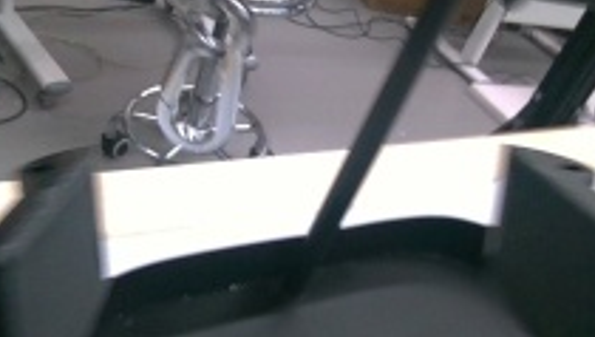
**Question:** Tell which is farther away: the spot at pixel (276, 168) or the spot at pixel (437, 233).
**Answer:** It would be the spot at pixel (276, 168).

**Question:** Depth comparison between the spot at pixel (443, 287) and the spot at pixel (267, 106): which is farther?
**Answer:** The spot at pixel (267, 106) is farther.

**Question:** Is the spot at pixel (230, 176) nearer the camera than the spot at pixel (415, 148) is? Reply YES or NO.
**Answer:** YES

**Question:** i need the depth for the spot at pixel (219, 284)
**Answer:** 11.4 in or so.

**Question:** Please determine how far apart the spot at pixel (267, 106) and the spot at pixel (437, 233) are.
**Answer:** Around 57.1 in, point to point.

**Question:** Based on this photo, what's the distance between the spot at pixel (276, 168) and the spot at pixel (219, 284)?
**Answer:** 6.0 in

**Question:** Give me the direct distance from the spot at pixel (230, 176) to the spot at pixel (415, 148).
**Answer:** 7.0 in

